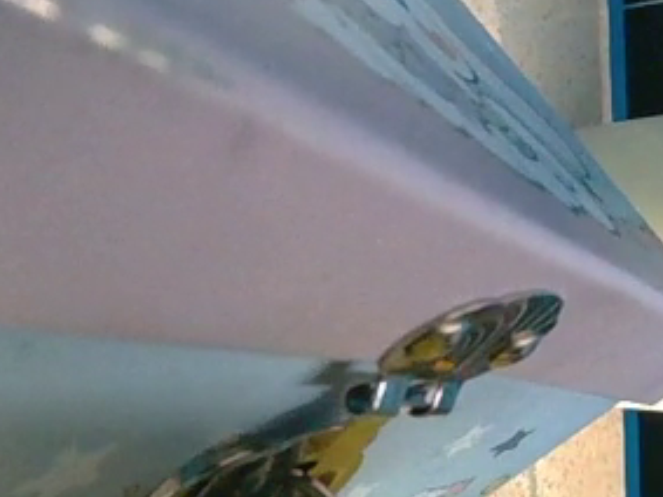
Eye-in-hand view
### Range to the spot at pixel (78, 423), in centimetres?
Maybe 6.3cm.

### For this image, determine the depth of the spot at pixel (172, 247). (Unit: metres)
I'd say 0.052m.

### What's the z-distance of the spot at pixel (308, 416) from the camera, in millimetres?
79mm, roughly.

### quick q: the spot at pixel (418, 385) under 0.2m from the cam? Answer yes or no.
yes

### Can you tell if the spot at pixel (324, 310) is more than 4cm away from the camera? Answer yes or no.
yes

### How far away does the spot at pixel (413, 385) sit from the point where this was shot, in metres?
Roughly 0.083m from the viewpoint.

